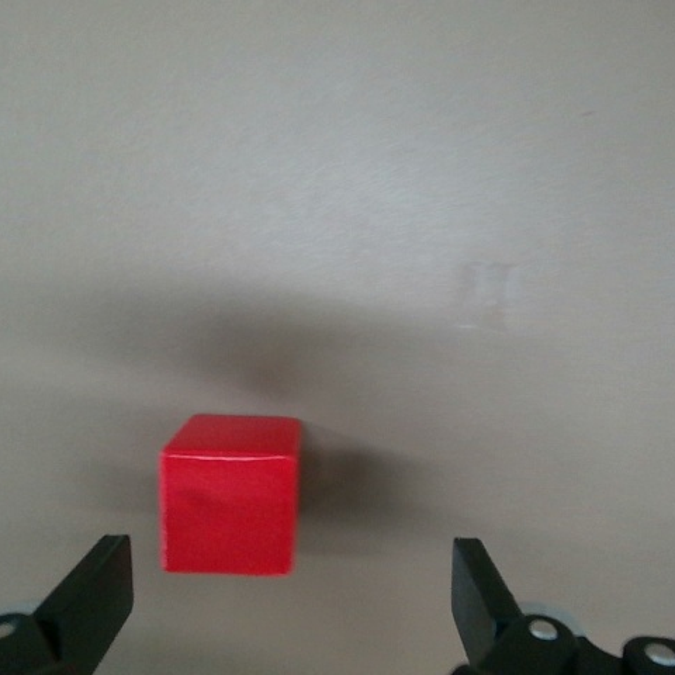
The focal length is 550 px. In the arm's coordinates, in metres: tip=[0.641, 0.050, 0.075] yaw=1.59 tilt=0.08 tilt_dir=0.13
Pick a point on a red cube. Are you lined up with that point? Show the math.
Red cube: at (231, 492)
Going straight down, the gripper lands at: (296, 519)
Gap right in the picture ≈ -0.021 m
Gap up in the picture ≈ 0.010 m
Picture right, in the arm's axes = (cos(yaw), sin(yaw)) = (cos(1.59), sin(1.59)) = (-0.019, 1.000)
Picture up, in the arm's axes = (-sin(yaw), cos(yaw)) = (-1.000, -0.019)
Move = gap right · picture right + gap up · picture up = -0.021 · (-0.019, 1.000) + 0.010 · (-1.000, -0.019) = (-0.010, -0.021) m
New position = tip + move = (0.641, 0.050) + (-0.010, -0.021) = (0.631, 0.029) m
Length of the move = √((-0.010)² + (-0.021)²) = 0.023 m
Lined up (within 0.02 m)? 0.023 ≥ 0.02, so no
